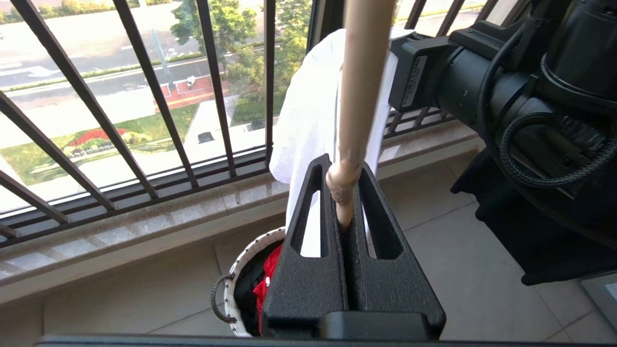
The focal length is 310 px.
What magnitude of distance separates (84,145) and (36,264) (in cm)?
44.5

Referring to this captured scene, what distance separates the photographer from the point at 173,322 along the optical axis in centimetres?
110.2

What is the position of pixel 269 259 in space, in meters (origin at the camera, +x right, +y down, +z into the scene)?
(-0.122, 0.255, 0.973)

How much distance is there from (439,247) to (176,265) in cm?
114.1

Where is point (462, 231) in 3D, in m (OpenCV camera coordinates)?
(0.736, 0.256, 1.495)

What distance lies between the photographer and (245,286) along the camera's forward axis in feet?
3.117

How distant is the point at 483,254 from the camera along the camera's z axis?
1.451 meters

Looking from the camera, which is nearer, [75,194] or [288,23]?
[288,23]

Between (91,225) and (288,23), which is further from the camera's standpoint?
(91,225)

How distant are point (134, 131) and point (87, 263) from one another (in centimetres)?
56.1

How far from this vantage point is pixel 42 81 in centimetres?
61.6

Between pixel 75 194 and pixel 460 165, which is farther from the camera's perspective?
pixel 460 165

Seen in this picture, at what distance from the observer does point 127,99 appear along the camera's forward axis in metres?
0.719

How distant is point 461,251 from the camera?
144.5 cm

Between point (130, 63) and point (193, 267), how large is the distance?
81.0 centimetres

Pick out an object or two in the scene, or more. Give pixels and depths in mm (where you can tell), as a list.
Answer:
- hanger [359, 97]
- stone sill [144, 217]: 1050 mm
- garment [309, 116]
- laundry basket [230, 285]: 916 mm

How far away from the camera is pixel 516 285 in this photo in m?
1.387

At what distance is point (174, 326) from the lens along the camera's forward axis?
1.092 meters
